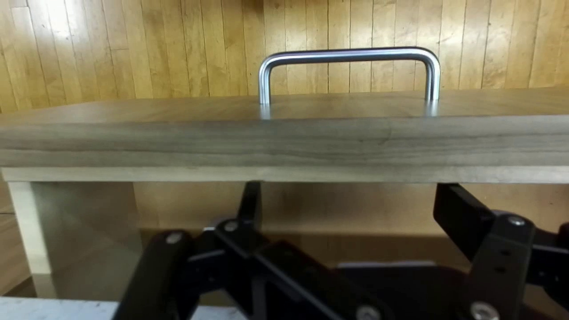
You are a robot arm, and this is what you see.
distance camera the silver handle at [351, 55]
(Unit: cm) 19.0 cm
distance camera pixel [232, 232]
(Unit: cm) 11.3 cm
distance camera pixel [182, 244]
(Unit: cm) 10.5 cm
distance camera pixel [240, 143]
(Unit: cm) 14.3 cm
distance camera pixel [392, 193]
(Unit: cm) 25.3 cm
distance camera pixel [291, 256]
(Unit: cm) 9.3 cm
